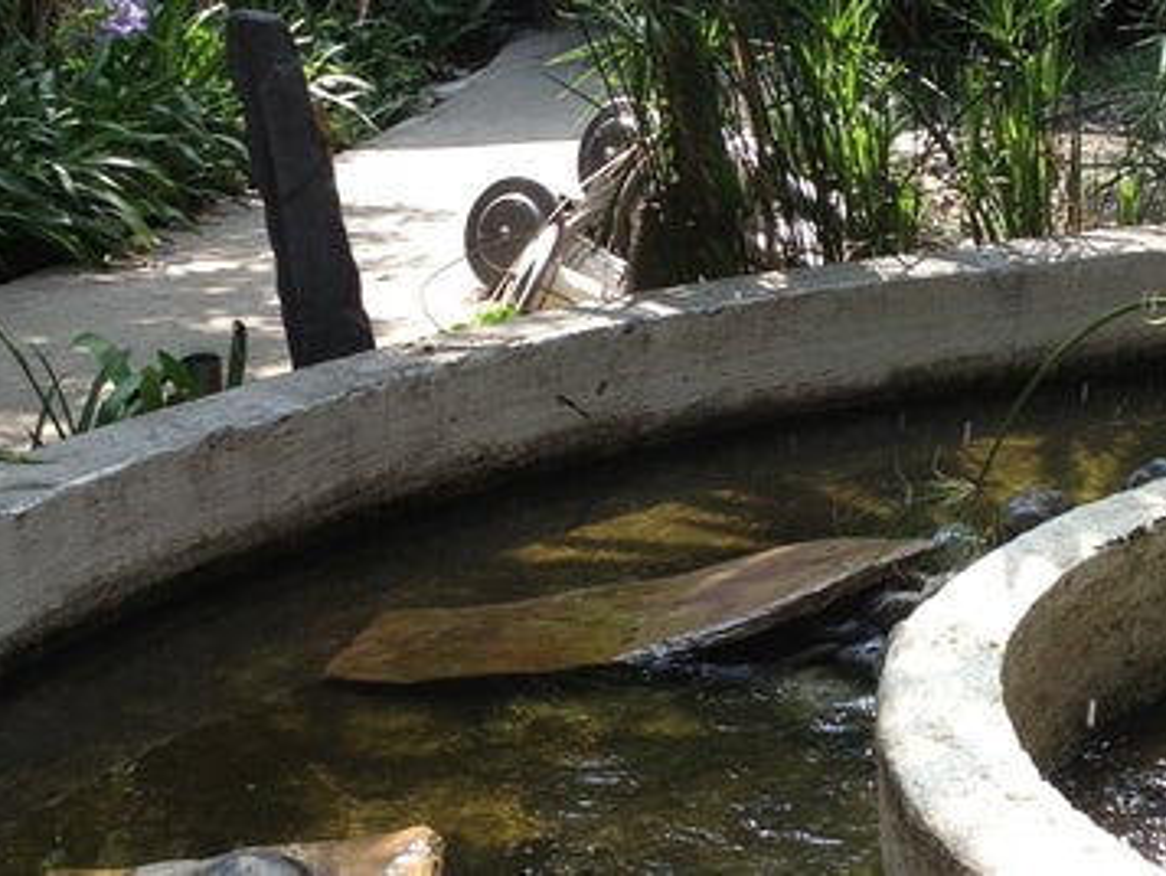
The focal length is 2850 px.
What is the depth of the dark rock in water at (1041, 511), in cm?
537.5
